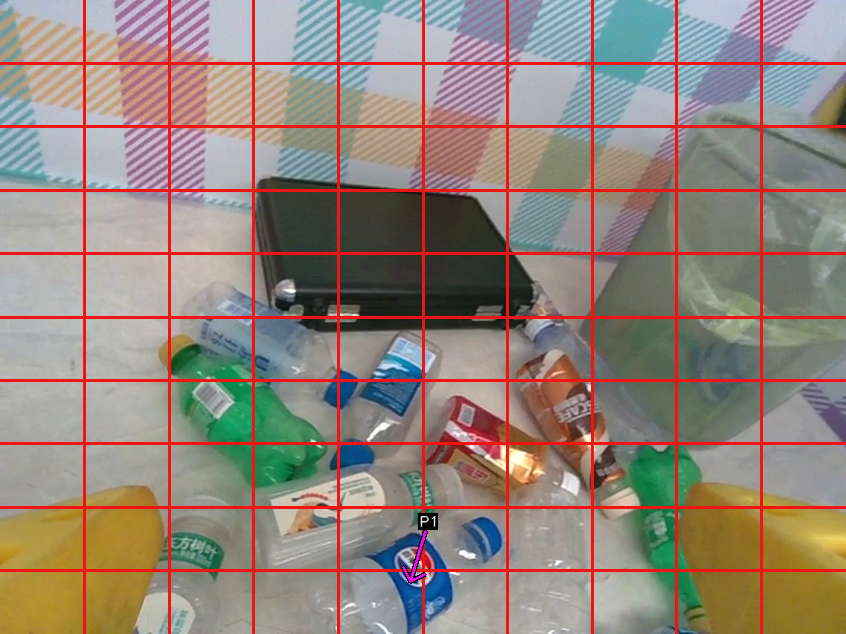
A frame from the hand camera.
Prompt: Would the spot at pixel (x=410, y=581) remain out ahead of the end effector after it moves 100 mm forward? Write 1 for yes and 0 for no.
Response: 1

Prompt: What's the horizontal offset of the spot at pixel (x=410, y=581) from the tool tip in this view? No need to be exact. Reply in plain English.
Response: Compared with the fingertips, the spot at pixel (x=410, y=581) sits off to the side by 3 mm left.

